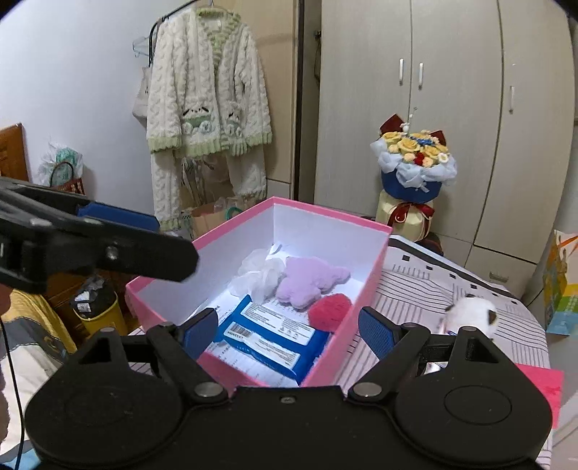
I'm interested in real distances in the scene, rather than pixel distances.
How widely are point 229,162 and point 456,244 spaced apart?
1083 millimetres

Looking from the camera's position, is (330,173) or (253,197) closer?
(330,173)

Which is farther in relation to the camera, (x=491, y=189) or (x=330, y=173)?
(x=330, y=173)

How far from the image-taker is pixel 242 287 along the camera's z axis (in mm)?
386

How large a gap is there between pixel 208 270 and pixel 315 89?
1.167m

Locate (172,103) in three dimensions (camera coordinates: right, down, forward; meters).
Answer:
(-0.408, -0.525, 0.794)

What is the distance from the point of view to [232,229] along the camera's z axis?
14.91 inches

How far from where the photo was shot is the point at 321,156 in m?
1.052

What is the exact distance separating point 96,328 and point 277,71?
1.383 metres

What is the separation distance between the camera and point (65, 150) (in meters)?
0.887

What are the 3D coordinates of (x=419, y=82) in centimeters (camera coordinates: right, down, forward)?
(46.9, -59.8, 73.7)

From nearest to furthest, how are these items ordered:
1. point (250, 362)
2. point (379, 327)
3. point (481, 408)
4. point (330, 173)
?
point (481, 408), point (379, 327), point (250, 362), point (330, 173)

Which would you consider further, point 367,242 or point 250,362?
point 367,242

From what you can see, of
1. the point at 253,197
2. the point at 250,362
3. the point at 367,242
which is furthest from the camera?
the point at 253,197

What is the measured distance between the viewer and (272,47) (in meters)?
0.995

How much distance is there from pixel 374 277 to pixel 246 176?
3.553 feet

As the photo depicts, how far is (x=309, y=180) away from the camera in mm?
1311

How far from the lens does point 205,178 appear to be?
1.499 meters

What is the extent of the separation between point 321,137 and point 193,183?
87.7 centimetres

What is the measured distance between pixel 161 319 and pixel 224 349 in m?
0.124

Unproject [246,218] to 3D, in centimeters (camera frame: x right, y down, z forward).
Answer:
(-6.1, -4.9, 40.2)

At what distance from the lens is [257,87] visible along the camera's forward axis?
1007 mm

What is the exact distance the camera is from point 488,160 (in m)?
0.736
